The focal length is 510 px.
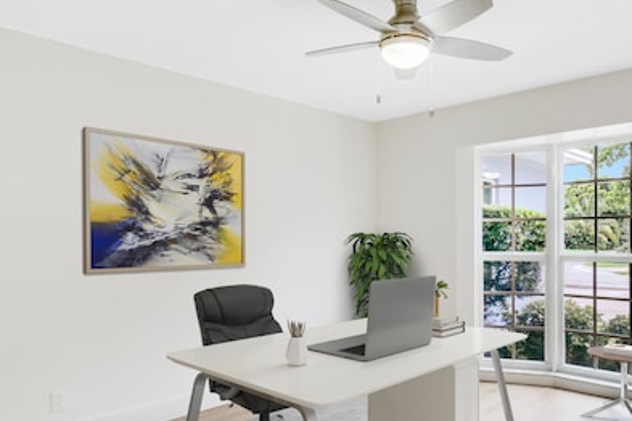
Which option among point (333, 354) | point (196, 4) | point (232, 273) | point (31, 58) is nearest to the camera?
point (333, 354)

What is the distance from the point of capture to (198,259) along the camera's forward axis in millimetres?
3928

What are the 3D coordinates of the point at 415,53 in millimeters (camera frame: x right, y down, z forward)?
(467, -722, 2364)

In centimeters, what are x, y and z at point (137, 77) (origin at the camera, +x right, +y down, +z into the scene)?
(-120, -90, 370)

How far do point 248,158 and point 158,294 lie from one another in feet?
4.22

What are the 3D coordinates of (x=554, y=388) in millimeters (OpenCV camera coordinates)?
(2022, 1509, 4061)

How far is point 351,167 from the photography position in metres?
5.07

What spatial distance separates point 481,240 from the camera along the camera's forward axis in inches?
184

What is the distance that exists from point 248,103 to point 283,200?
0.85 metres

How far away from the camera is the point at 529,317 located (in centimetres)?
440

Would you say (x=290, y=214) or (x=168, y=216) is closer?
(x=168, y=216)

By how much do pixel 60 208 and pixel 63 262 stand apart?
1.11ft

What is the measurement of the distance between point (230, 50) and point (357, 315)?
9.05ft

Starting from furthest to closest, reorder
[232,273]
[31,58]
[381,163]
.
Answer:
[381,163]
[232,273]
[31,58]

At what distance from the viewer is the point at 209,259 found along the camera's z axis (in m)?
3.98

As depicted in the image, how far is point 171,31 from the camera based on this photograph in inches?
124

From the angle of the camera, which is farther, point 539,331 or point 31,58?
point 539,331

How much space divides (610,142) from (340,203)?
7.98ft

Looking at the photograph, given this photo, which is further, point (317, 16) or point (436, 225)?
point (436, 225)

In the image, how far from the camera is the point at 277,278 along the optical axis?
4.42 meters

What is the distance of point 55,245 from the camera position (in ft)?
10.9

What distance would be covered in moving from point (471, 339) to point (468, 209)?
7.23 ft

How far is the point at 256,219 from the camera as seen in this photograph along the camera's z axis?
4.30 meters
